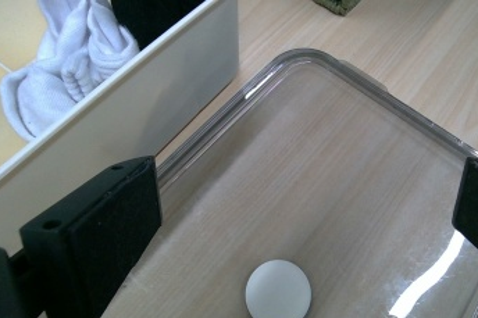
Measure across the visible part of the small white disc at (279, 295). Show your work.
True span ~ 3.4 cm
Edges: (246, 295), (310, 295)
Span in the image = 310 - 246 = 64 px
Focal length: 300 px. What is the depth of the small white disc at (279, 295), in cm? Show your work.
Depth = focal length * true span / span in the image = 300 * 3.4 / 64 = 15.9 cm
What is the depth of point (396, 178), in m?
0.195
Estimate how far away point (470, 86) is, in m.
0.225
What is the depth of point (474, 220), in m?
0.083
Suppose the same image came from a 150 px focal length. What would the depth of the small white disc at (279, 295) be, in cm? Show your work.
Depth = focal length * true span / span in the image = 150 * 3.4 / 64 = 8.0 cm
